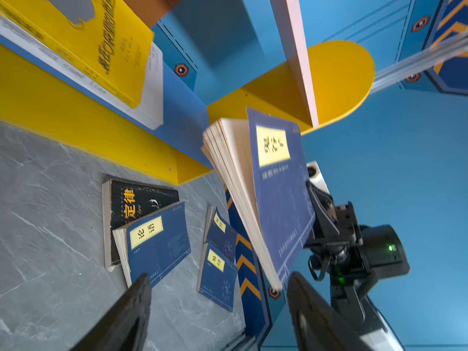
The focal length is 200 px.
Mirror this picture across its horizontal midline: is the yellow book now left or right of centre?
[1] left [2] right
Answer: 1
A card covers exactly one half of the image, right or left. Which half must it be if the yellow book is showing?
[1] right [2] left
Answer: 1
